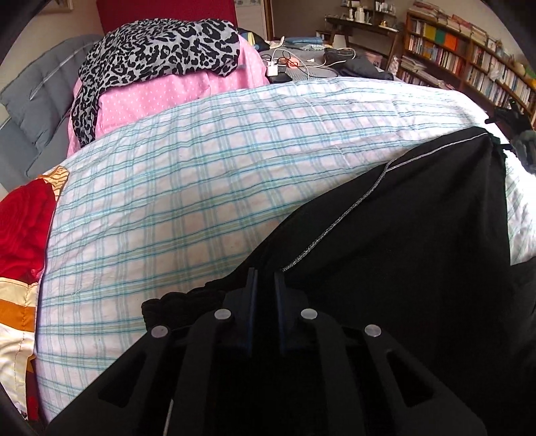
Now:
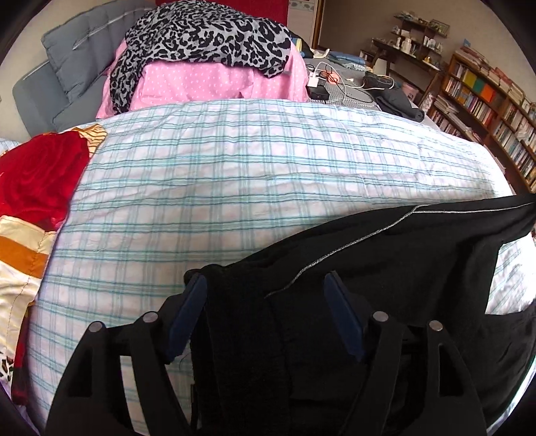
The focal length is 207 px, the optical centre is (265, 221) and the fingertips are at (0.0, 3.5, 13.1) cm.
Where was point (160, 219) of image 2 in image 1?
[125, 247]
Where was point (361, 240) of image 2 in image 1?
[345, 216]
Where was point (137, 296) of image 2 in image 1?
[115, 334]
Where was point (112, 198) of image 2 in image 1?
[80, 236]
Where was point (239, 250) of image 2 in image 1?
[209, 262]
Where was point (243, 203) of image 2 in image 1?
[206, 209]
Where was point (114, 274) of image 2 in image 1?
[92, 315]
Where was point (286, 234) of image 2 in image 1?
[259, 232]
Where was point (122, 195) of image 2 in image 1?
[88, 231]
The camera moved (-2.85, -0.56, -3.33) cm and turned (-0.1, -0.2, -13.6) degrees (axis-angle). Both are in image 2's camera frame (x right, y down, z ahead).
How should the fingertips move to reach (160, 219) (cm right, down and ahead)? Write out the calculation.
Same point in image 1: (125, 247)
Lens distortion: too large to triangulate
Estimated depth ≈ 20.7 cm
Right of the camera ≈ -11.5 cm
Down from the camera ≈ -0.2 cm
Offset = (right, down, depth) − fingertips = (-11.5, -0.2, 20.7) − (0.0, 3.5, 13.1) = (-11.5, -3.7, 7.6) cm
Between the fingers? no
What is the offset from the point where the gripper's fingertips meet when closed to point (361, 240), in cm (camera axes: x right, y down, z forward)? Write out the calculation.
Same point in image 1: (345, 216)
Lens distortion: too large to triangulate
Estimated depth ≈ 20.1 cm
Right of the camera ≈ 10.2 cm
Down from the camera ≈ 2.0 cm
Offset = (right, down, depth) − fingertips = (10.2, 2.0, 20.1) − (0.0, 3.5, 13.1) = (10.2, -1.5, 7.0) cm
Between the fingers? no
